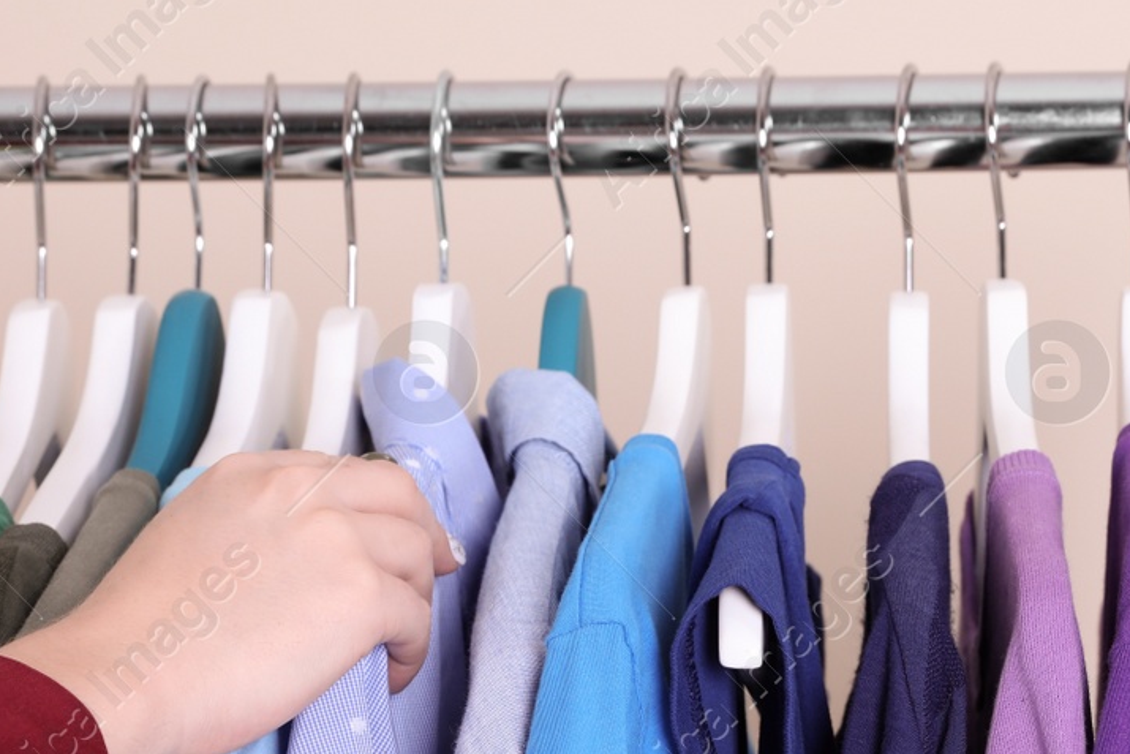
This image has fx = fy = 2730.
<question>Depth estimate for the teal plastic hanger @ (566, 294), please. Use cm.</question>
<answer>Roughly 98.1 cm from the viewpoint.</answer>
